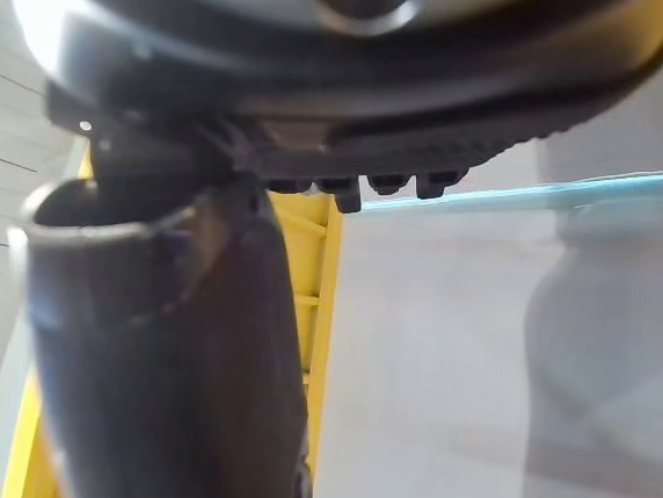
the spot at pixel (555,226) depth value (centimetres): 82.6
the spot at pixel (358,145) to the spot at pixel (184,55) dist (centimetres): 2.5
the spot at pixel (580,40) camera distance (centimetres): 4.5
the spot at pixel (184,55) camera depth (centimetres): 4.3
measured depth of the spot at pixel (283,420) (centimetres): 5.9
